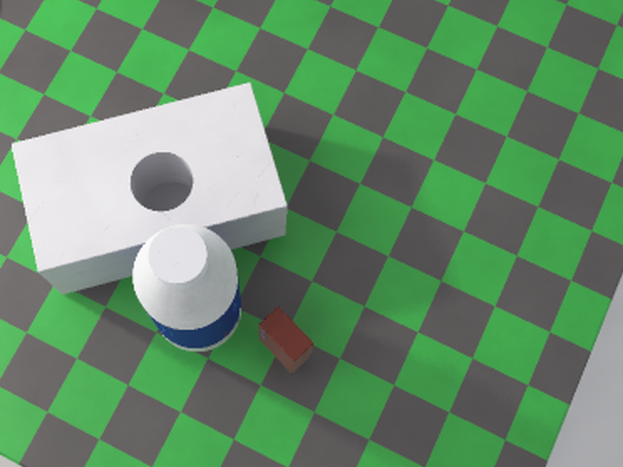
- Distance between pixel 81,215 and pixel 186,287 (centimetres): 11.3cm
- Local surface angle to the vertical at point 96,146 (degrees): 90°
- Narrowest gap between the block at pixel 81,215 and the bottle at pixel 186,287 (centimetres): 0.4cm
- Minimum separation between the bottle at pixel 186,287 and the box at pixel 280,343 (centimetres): 1.7cm
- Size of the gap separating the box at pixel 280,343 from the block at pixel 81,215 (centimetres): 5.7cm
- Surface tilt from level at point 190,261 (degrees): 0°
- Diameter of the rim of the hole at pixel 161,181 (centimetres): 3.9cm
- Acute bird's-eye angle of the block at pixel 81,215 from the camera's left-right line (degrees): 16°
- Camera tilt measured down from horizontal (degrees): 74°
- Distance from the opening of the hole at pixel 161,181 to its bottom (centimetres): 5.6cm
